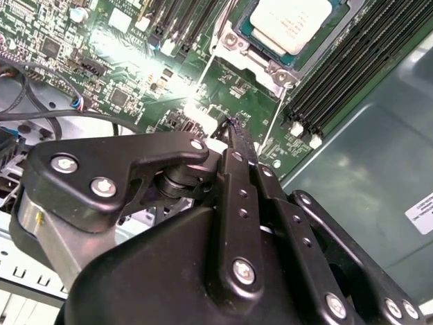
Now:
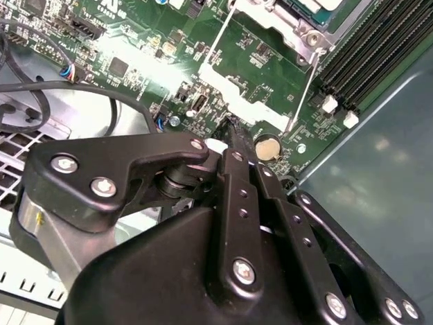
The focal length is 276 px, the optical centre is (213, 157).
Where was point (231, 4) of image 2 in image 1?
[212, 48]
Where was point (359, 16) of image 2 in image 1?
[319, 58]
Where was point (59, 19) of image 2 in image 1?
[71, 60]
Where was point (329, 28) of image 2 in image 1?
[295, 67]
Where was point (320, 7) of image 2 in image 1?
[285, 52]
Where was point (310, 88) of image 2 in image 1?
[281, 115]
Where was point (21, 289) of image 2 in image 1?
[38, 283]
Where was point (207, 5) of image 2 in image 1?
[193, 49]
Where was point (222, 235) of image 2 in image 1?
on the gripper
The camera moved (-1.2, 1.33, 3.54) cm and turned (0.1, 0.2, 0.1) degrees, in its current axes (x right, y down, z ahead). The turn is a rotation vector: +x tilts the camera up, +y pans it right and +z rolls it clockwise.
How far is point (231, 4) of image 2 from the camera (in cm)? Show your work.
In image 1: (212, 48)
Lens distortion: small
With the camera's turn undone = (212, 48) rotated by (-0.1, -0.2, -0.1) degrees = (211, 49)
Shift in y = 49 - 4 = 45 px
Pixels from centre = 49 - 157 = -108 px
Depth = (focal length * move down - pixels from centre * move ahead) / shift = (276 * 1.33 - (-108) * 3.54) / 45 = (367.08 - (-382.32)) / 45 = 749.4 / 45 = 16.7 cm
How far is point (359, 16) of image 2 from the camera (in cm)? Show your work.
In image 1: (319, 58)
Lens distortion: small
With the camera's turn undone = (319, 58) rotated by (-0.1, -0.2, -0.1) degrees = (318, 58)
Shift in y = 58 - 16 = 42 px
Pixels from centre = 58 - 157 = -99 px
Depth = (focal length * move down - pixels from centre * move ahead) / shift = (276 * 1.33 - (-99) * 3.54) / 42 = (367.08 - (-350.46)) / 42 = 717.54 / 42 = 17.1 cm
